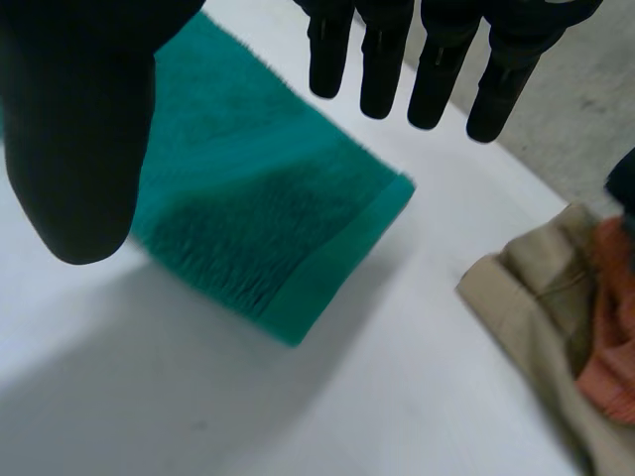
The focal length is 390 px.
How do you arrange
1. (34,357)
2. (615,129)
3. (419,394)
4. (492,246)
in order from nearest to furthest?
(34,357) → (419,394) → (492,246) → (615,129)

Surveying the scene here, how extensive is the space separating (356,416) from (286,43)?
344mm

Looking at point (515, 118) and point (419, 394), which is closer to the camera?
point (419, 394)

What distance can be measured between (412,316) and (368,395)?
0.197 feet

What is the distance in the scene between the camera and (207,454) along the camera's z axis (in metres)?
0.121

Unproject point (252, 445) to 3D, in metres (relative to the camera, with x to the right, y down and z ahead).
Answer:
(-0.020, 0.070, 0.129)

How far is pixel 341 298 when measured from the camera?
0.193 metres

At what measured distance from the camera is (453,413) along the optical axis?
0.182m

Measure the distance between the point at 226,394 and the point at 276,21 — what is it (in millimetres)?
387

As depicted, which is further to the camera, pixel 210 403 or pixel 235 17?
pixel 235 17

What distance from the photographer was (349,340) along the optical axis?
179 millimetres

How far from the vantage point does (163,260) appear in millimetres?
155

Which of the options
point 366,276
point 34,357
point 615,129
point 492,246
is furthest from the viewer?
point 615,129

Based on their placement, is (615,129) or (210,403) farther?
(615,129)

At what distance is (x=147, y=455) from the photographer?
113mm

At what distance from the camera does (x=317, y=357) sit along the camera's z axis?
0.164 meters

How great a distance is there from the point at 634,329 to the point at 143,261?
21.4cm

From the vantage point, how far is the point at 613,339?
0.603ft

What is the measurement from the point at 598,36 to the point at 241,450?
1.956 ft

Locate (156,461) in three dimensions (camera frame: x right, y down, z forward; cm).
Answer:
(-4.6, 6.6, 11.3)

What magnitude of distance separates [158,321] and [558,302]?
0.211 metres

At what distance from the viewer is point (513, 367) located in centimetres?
22.5

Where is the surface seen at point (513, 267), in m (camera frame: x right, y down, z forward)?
(0.126, 0.020, 0.246)
